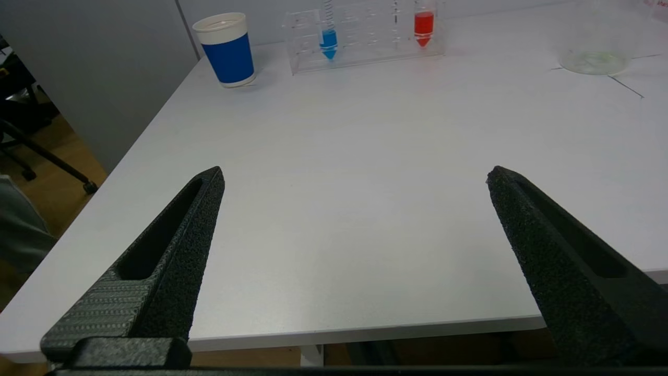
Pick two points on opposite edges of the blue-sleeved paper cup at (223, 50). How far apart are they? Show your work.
True span ≈ 6.5 cm
Endpoints: (206, 54), (249, 46)
Apparent span = sqrt((249 - 206)^2 + (54 - 46)^2) = 44 px
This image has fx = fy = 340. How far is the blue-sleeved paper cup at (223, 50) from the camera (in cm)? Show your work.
Depth = focal length * true span / apparent span = 340 * 6.5 / 44 = 50.2 cm
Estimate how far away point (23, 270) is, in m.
1.189
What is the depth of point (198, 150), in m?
0.400
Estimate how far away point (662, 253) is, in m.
0.221
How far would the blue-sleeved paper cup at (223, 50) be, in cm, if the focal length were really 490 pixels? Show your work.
Depth = focal length * true span / apparent span = 490 * 6.5 / 44 = 72.4 cm
